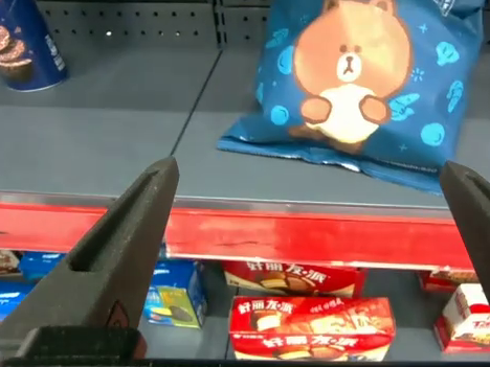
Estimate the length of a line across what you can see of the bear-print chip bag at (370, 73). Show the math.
Actual span ≈ 16.7 cm
Edge pixels: (263, 52), (466, 93)
Span in pixels = sqrt((466 - 263)^2 + (93 - 52)^2) = 207 px
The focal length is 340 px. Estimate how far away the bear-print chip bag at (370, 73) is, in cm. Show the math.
Depth = focal length * actual span / span in pixels = 340 * 16.7 / 207 = 27.4 cm
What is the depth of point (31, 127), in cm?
33.9
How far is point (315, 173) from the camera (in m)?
0.29
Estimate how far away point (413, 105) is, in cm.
26.4
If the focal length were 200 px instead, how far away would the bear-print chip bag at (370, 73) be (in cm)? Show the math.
Depth = focal length * actual span / span in pixels = 200 * 16.7 / 207 = 16.1 cm
